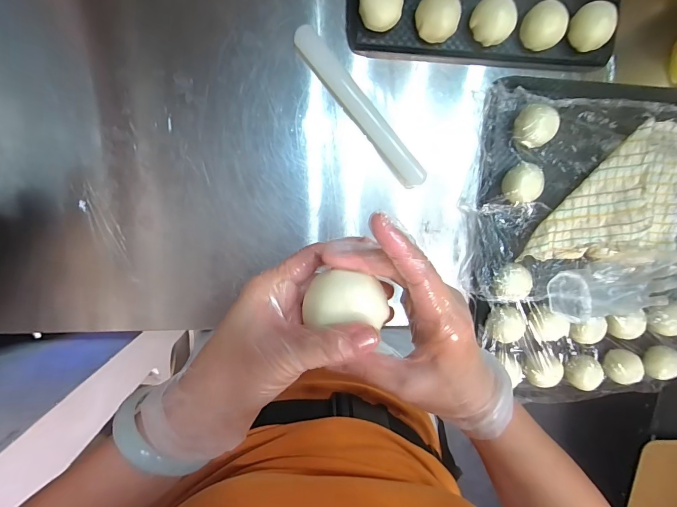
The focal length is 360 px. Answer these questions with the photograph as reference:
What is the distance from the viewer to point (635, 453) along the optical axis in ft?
3.746

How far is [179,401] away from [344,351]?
92 millimetres

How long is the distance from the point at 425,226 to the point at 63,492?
43.0 cm

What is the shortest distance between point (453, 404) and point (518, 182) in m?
0.339

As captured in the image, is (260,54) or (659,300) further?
(659,300)

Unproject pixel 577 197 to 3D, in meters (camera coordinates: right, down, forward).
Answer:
(0.315, -0.073, 0.458)

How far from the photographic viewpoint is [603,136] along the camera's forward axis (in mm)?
463

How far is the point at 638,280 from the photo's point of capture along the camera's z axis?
485mm

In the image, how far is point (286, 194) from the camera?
0.463 metres

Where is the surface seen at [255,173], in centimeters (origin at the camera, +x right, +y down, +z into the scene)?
(-10.1, -9.8, 45.5)

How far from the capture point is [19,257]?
619 mm

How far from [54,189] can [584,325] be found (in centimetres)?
81.5

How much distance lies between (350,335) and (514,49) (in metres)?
0.473

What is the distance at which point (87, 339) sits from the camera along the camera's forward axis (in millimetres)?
758

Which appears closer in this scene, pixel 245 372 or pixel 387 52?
pixel 245 372

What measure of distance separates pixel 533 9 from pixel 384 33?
182 mm

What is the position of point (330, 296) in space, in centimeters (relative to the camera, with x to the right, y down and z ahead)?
(-0.4, 2.4, 19.6)

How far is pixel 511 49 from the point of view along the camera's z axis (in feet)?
1.536

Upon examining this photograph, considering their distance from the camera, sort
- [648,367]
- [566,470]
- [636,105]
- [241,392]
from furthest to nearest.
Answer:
[648,367] > [636,105] > [566,470] > [241,392]

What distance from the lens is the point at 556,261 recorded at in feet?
1.573

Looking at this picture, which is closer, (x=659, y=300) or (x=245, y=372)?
(x=245, y=372)

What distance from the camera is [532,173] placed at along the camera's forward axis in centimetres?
44.3

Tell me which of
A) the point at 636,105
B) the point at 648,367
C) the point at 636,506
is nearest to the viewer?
the point at 636,105
